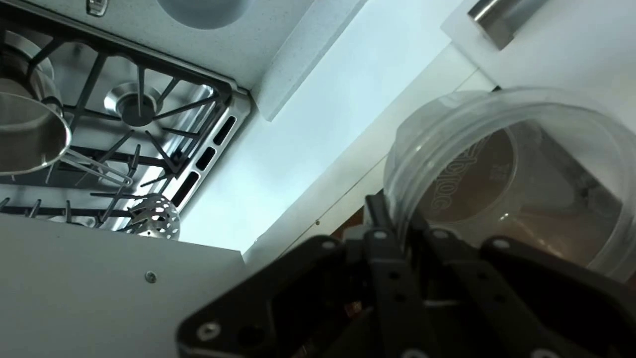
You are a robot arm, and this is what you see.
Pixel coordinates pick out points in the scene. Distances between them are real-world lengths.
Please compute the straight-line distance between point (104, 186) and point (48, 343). About 80.5 centimetres
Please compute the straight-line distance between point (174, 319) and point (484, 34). About 27.9 centimetres
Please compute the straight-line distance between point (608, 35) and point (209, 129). About 79.4 centimetres
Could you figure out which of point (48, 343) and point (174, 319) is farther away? Point (174, 319)
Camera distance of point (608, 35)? About 19.3 centimetres
